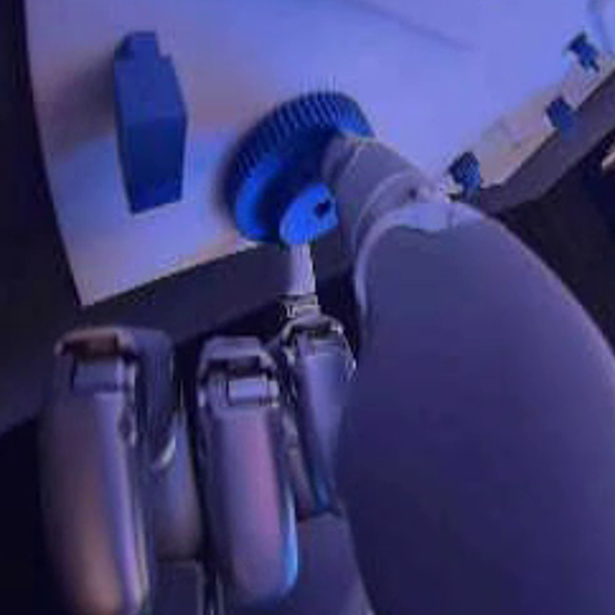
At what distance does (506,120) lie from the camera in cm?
19.8

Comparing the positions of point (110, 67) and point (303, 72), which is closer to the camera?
point (110, 67)

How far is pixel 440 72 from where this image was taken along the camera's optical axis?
124mm

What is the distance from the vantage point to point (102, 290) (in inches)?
5.15

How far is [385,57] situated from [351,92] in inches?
0.64

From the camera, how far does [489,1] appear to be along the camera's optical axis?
0.290ft

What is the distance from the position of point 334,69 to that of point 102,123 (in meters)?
0.069

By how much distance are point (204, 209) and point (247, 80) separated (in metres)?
0.050

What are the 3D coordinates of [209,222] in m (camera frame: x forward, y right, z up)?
(0.139, -0.041, 0.027)

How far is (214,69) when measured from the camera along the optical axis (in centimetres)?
8.1

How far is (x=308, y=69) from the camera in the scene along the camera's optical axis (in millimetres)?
96

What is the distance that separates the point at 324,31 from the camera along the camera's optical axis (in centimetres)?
8.6

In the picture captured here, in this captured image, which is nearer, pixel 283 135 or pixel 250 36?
pixel 250 36

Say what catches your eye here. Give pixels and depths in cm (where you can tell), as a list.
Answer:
- wheel (296, 163)
- small blue block (148, 115): 5.6 cm

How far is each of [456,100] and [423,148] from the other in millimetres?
32

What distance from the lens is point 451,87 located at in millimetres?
137

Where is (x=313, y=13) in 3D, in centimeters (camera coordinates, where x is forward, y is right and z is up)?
(7.9, -0.1, 6.2)

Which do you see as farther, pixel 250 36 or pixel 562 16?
pixel 562 16
